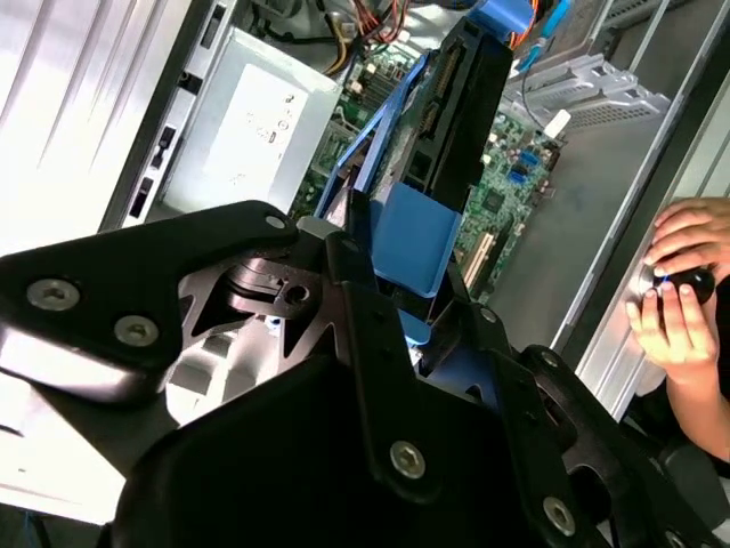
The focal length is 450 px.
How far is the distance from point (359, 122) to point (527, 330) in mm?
255

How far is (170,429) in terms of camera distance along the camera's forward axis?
0.218 ft

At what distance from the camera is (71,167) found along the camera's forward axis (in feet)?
1.355

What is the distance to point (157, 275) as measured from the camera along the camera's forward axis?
78 mm

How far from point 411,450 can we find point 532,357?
0.067m

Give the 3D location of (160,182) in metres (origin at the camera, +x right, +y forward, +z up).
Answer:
(-0.125, 0.278, 0.056)

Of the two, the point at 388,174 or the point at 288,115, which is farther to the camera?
the point at 288,115

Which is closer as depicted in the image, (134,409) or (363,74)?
(134,409)

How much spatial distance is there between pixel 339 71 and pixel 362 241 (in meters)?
0.339

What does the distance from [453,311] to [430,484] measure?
72 mm

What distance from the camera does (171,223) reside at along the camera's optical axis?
9.1cm

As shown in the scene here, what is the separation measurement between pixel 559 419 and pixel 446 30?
45.2 centimetres

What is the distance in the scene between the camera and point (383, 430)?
0.067 meters

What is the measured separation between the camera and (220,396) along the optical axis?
477 millimetres

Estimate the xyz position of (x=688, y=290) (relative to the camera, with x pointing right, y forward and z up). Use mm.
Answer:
(380, 521, -21)

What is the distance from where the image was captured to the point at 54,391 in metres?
0.063

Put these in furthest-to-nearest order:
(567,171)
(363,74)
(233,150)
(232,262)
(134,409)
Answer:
1. (567,171)
2. (363,74)
3. (233,150)
4. (232,262)
5. (134,409)

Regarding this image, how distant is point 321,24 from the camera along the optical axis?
1.414 ft

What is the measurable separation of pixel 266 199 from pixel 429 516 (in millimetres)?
263

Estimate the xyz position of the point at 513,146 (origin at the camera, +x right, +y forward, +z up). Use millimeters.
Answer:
(162, 483, 135)

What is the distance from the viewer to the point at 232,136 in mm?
290

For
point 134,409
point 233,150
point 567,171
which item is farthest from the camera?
point 567,171

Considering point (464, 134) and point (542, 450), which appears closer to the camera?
point (542, 450)
